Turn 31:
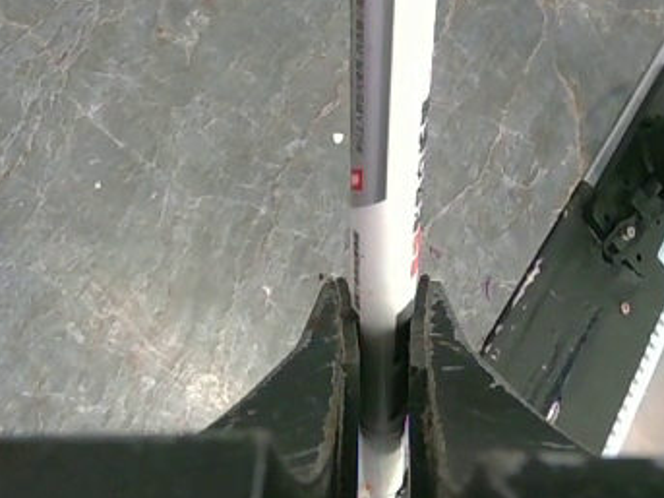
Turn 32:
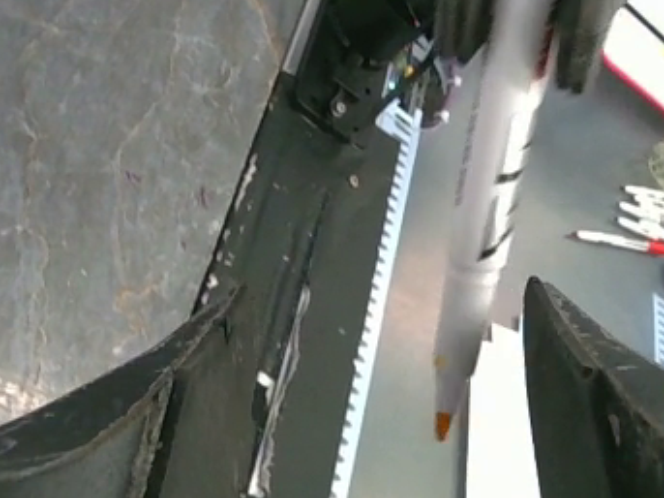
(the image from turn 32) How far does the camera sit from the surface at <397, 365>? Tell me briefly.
Around 520 mm.

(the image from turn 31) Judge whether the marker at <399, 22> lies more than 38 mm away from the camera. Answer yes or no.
Yes

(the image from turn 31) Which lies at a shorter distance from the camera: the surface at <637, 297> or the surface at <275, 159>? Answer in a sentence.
The surface at <275, 159> is nearer.

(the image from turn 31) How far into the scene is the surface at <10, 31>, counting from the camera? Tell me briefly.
Estimated at 351 mm.

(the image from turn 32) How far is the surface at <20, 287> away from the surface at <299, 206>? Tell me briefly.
185 mm

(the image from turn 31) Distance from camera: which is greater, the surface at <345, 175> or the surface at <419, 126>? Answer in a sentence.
The surface at <345, 175> is more distant.

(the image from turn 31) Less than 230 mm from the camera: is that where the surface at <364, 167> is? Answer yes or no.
Yes

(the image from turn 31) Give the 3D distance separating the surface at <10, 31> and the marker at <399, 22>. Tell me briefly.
approx 311 mm

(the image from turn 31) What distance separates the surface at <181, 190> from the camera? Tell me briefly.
Close to 379 mm.

